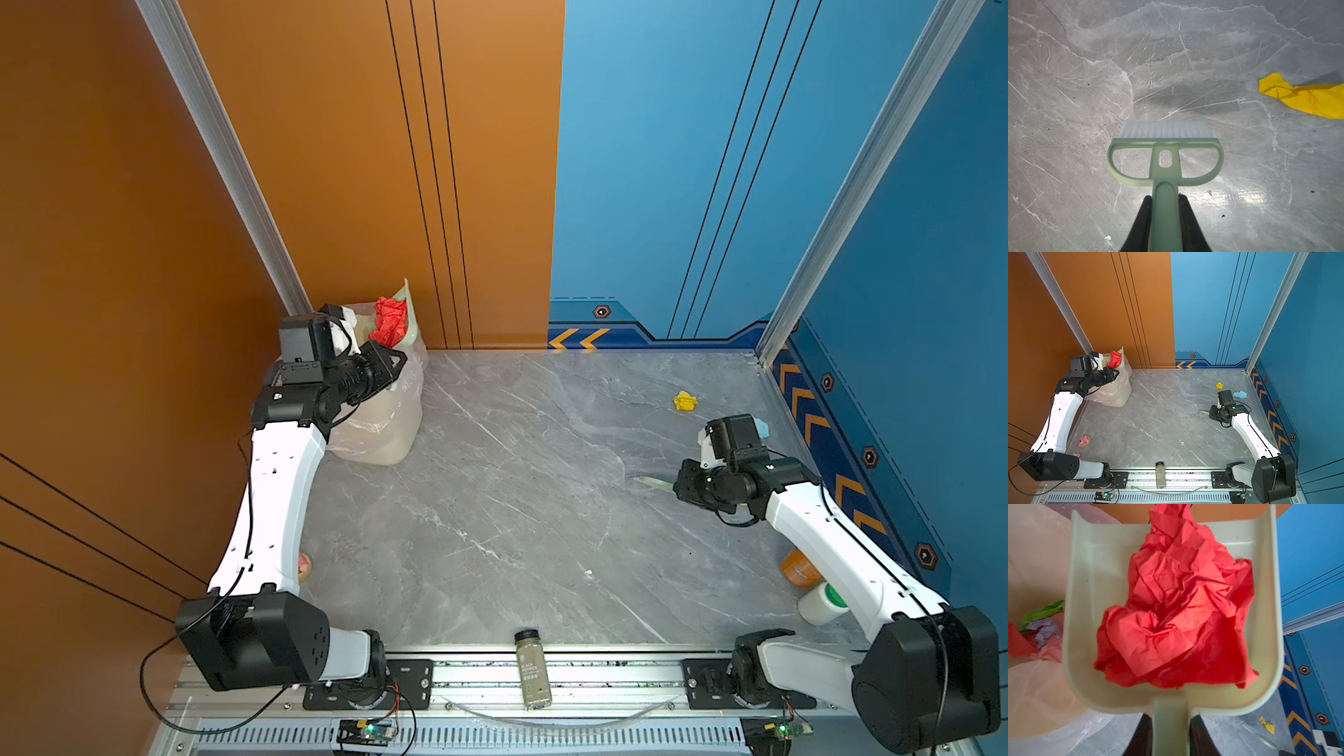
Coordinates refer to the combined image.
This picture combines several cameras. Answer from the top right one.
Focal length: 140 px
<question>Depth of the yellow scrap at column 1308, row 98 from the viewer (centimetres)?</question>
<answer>15.9 cm</answer>
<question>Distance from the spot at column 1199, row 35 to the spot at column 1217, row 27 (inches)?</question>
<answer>0.9 in</answer>
